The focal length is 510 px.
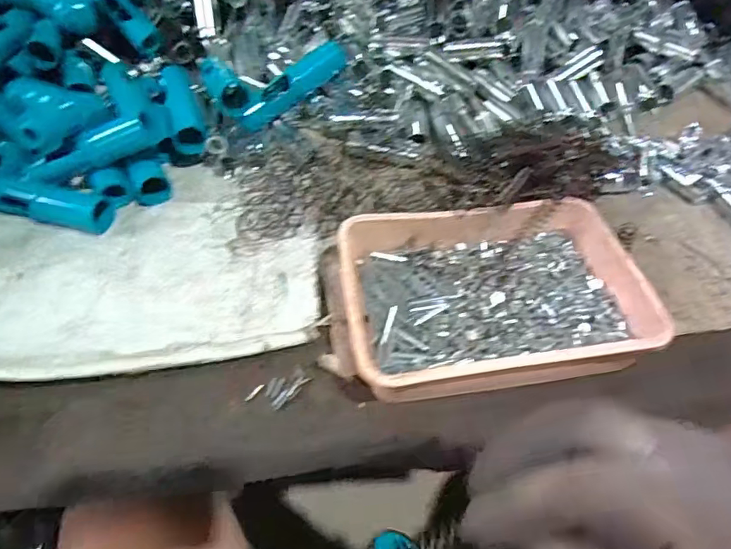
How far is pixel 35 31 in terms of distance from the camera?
0.511 m

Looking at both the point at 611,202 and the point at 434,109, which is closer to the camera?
the point at 611,202

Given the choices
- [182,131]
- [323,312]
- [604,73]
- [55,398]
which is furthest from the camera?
[604,73]

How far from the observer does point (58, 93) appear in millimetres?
462

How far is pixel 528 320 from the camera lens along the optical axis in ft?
1.187

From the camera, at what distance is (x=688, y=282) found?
1.307 ft

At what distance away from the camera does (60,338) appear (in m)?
0.336

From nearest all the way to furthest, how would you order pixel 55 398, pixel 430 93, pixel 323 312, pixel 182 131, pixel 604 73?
pixel 55 398, pixel 323 312, pixel 182 131, pixel 430 93, pixel 604 73

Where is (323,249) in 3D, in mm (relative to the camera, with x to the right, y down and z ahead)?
(-34, -20, 407)

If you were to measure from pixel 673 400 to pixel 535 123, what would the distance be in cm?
29.4

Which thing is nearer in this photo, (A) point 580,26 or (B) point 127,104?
(B) point 127,104

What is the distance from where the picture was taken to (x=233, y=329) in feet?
1.175

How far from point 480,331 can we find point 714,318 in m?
0.177

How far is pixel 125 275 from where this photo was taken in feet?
1.288

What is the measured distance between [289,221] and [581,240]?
235 millimetres

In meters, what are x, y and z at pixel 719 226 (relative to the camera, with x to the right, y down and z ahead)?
(0.310, -0.042, 0.443)

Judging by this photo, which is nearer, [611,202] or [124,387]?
[124,387]

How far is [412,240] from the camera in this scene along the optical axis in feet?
1.284

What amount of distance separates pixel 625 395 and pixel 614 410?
1.2 centimetres

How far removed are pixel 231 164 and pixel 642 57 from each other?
497 mm

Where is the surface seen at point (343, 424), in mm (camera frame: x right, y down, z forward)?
(-14, 95, 322)

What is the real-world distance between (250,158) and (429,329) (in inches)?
9.58

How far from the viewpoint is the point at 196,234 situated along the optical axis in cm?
42.6
